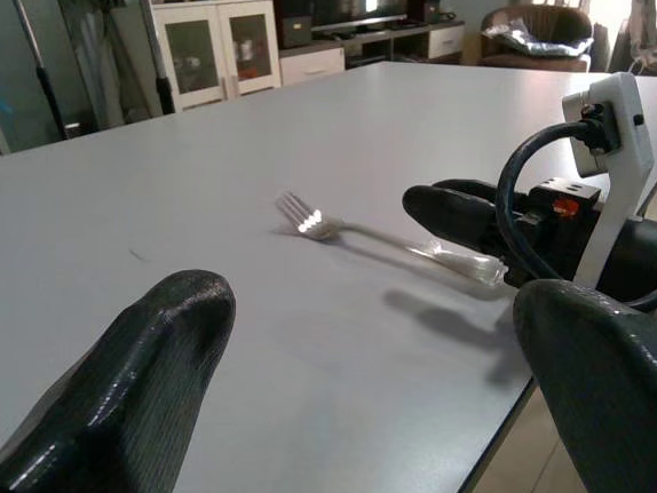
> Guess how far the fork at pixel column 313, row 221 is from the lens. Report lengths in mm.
Around 387 mm.
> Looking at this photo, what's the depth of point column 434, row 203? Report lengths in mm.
Around 283 mm.
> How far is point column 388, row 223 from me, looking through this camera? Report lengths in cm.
Around 37.9 cm.
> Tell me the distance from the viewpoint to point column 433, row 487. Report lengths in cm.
Around 18.1 cm.
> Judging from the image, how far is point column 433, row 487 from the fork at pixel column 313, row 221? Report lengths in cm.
Around 24.2 cm.
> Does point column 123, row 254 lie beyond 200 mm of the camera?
Yes.
